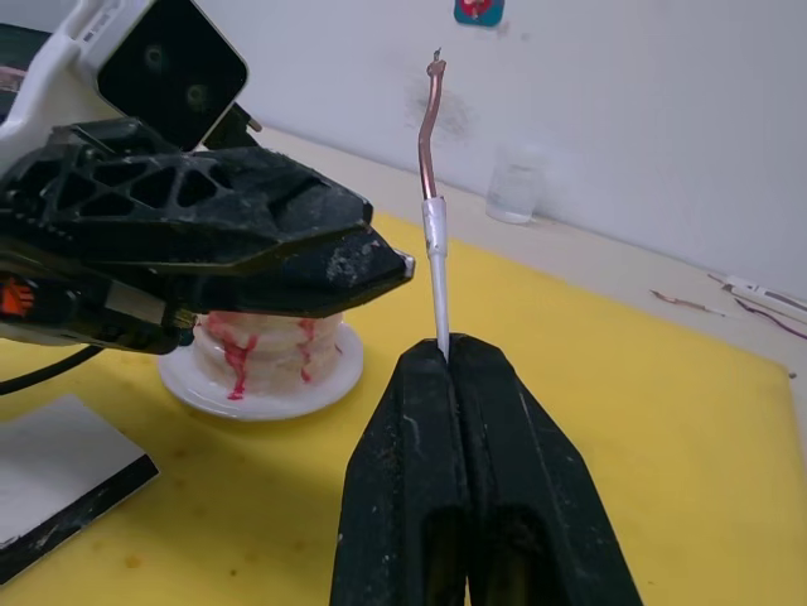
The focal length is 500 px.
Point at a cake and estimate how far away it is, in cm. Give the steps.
Pixel: (271, 354)
Edge pixels: (194, 356), (338, 356)
Size in pixels = 338 − 194 = 144 px
Physical size ≈ 7.8 cm
Depth = focal length × physical size ÷ size in pixels = 500 × 7.8 ÷ 144 = 27.1 cm
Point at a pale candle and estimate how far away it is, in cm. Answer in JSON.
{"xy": [438, 232], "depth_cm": 10.3}
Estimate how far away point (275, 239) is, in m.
0.10
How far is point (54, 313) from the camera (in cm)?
11.8
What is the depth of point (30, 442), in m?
0.22
